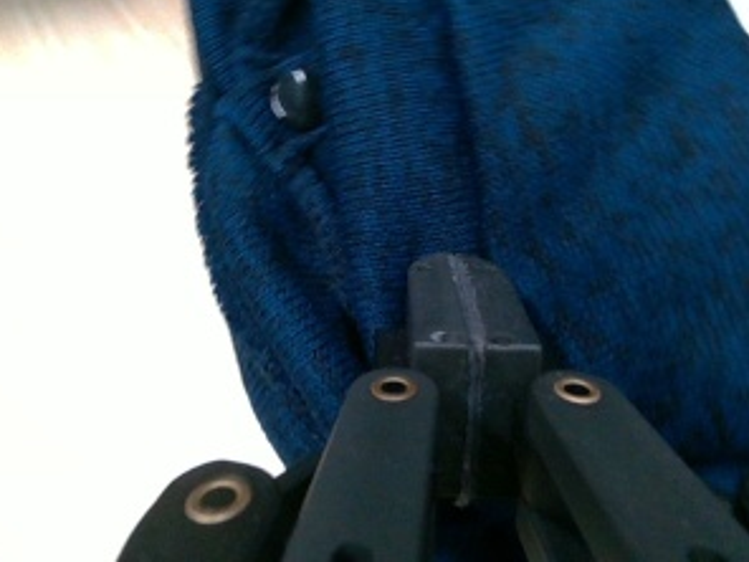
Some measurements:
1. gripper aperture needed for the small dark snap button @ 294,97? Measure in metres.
0.013
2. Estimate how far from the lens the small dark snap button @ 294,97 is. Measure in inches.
5.4
